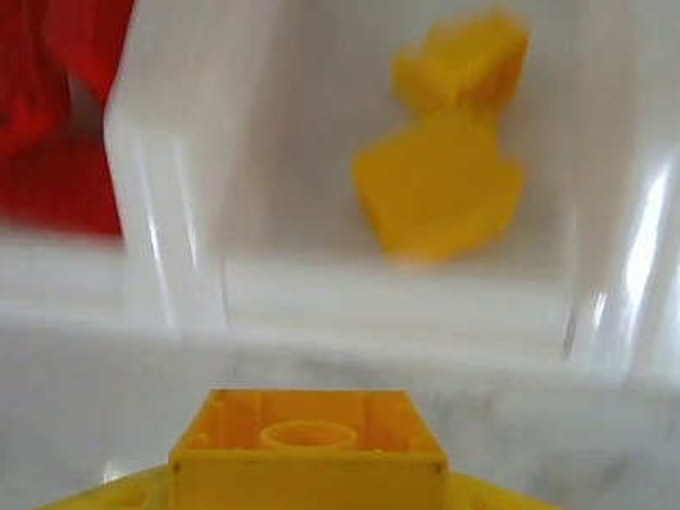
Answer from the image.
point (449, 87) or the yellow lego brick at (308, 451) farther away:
Point (449, 87).
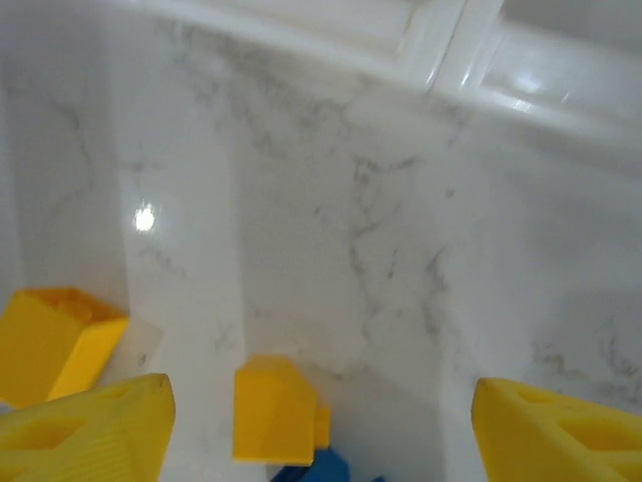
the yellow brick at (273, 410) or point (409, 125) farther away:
Point (409, 125).
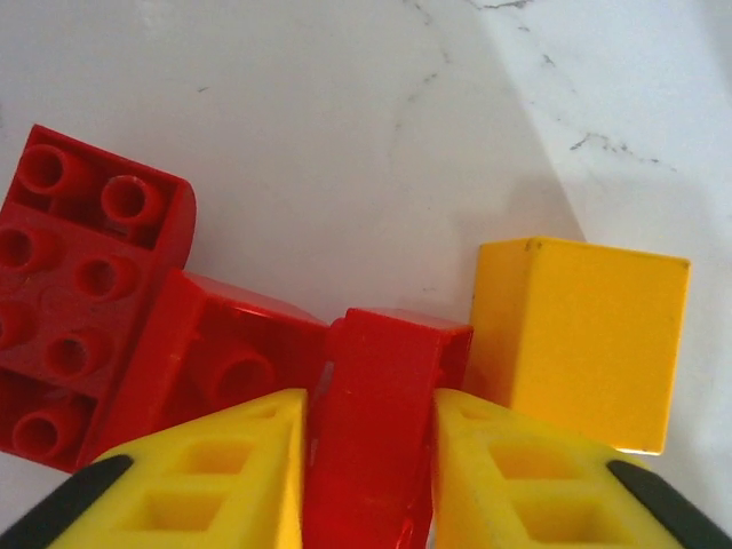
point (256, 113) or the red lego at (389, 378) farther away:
Point (256, 113).
